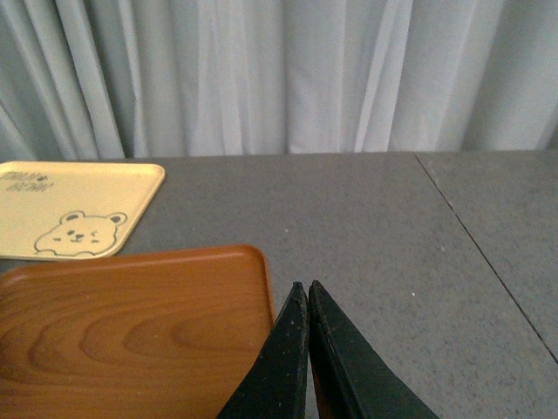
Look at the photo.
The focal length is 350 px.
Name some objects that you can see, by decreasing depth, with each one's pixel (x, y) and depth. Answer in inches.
- white curtain: [79, 78]; 21.8 in
- brown wooden tray: [170, 334]; 13.4 in

